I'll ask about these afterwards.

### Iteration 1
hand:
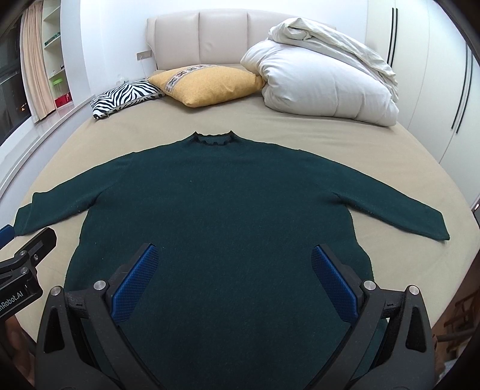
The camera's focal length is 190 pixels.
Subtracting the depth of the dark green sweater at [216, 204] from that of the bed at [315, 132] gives twenty centimetres.
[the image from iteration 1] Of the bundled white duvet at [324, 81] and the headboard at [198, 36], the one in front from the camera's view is the bundled white duvet.

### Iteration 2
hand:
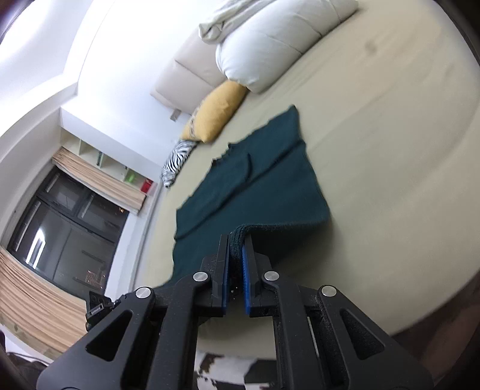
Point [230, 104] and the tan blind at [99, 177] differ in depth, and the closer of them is point [230, 104].
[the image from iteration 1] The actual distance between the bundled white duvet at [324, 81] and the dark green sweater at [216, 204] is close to fifty centimetres.
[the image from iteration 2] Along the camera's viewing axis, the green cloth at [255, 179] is forty centimetres out.
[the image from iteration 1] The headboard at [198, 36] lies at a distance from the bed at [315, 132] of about one hundred forty-seven centimetres.
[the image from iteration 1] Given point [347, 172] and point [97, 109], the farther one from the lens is point [97, 109].
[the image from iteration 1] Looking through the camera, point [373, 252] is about twenty-four centimetres away.
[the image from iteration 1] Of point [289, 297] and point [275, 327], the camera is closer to point [275, 327].
